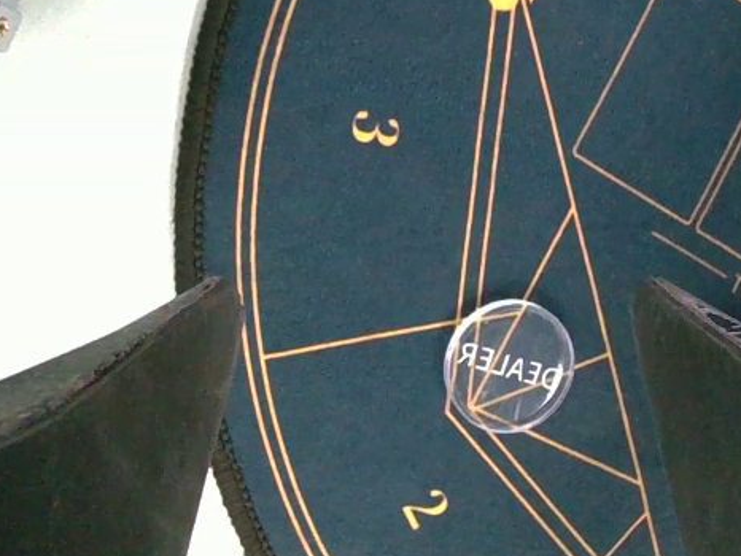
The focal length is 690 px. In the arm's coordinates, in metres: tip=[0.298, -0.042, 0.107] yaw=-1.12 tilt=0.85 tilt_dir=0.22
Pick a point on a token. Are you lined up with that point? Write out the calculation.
Token: pixel (508, 353)
Where the gripper would land if lowered vertically: (363, 246)
Error right in the picture ≈ 0.053 m
Error up in the picture ≈ -0.041 m
Picture right, in the arm's axes = (cos(yaw), sin(yaw)) = (cos(-1.12), sin(-1.12)) = (0.436, -0.900)
Picture up, in the arm's axes = (-sin(yaw), cos(yaw)) = (0.900, 0.436)
Move = error right * picture right + error up * picture up = 0.053 * (0.436, -0.900) + (-0.041) * (0.900, 0.436) = (-0.014, -0.066) m
Target = tip + move = (0.298, -0.042) + (-0.014, -0.066) = (0.284, -0.108) m
Length of the move = sqrt((-0.014)^2 + (-0.066)^2) = 0.067 m
Lined up (within 0.02 m)? 0.067 >= 0.02, so no
